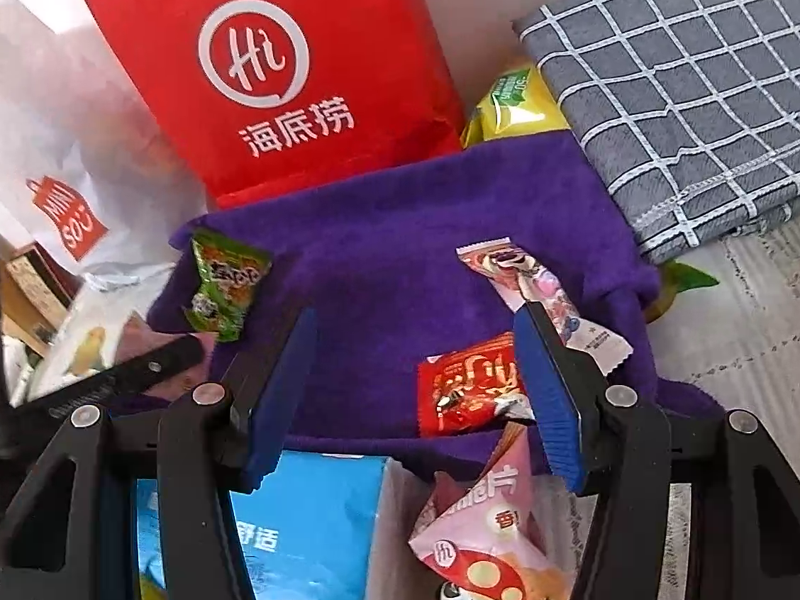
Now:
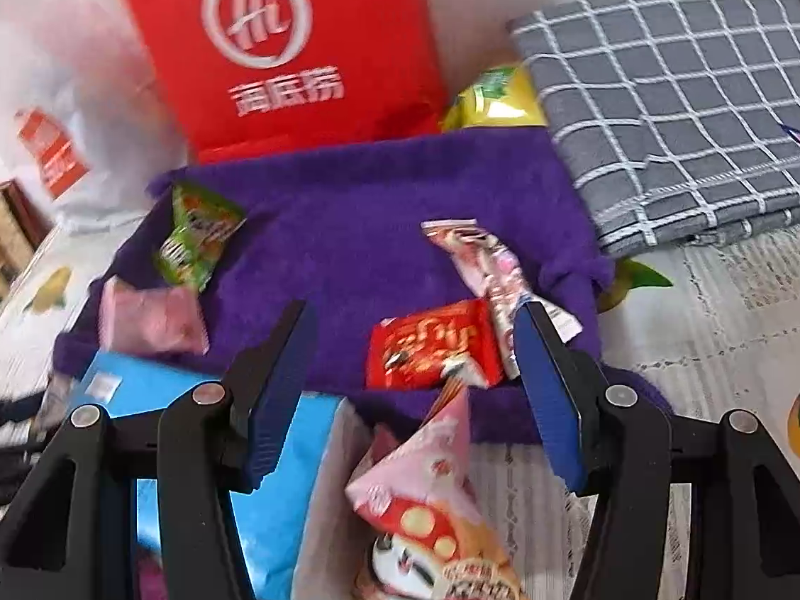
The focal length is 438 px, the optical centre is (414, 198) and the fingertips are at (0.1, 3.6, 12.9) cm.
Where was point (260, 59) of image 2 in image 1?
[264, 99]
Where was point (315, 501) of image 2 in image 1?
[374, 559]
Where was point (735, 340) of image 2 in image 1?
[786, 334]
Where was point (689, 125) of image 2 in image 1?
[716, 108]
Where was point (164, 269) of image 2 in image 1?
[195, 321]
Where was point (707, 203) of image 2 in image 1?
[745, 193]
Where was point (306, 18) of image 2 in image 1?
[304, 49]
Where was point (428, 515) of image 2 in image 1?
[494, 568]
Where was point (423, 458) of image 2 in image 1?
[486, 510]
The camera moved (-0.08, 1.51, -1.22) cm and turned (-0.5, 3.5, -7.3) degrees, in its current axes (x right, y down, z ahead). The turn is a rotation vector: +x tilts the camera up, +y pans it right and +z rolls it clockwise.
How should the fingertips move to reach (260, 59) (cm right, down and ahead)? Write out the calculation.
Match in image 1: (264, 99)
Lens distortion: too large to triangulate
Estimated depth ≈ 30.3 cm
Right of the camera ≈ -11.6 cm
Down from the camera ≈ -10.4 cm
From the fingertips = (right, down, depth) − fingertips = (-11.6, -10.4, 30.3) − (0.1, 3.6, 12.9) = (-11.7, -14.0, 17.4) cm
Between the fingers? no
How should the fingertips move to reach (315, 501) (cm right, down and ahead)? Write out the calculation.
Match in image 1: (374, 559)
Lens distortion: too large to triangulate
Estimated depth ≈ 12.2 cm
Right of the camera ≈ -3.4 cm
Down from the camera ≈ 10.5 cm
From the fingertips = (right, down, depth) − fingertips = (-3.4, 10.5, 12.2) − (0.1, 3.6, 12.9) = (-3.5, 6.9, -0.7) cm
Between the fingers? no
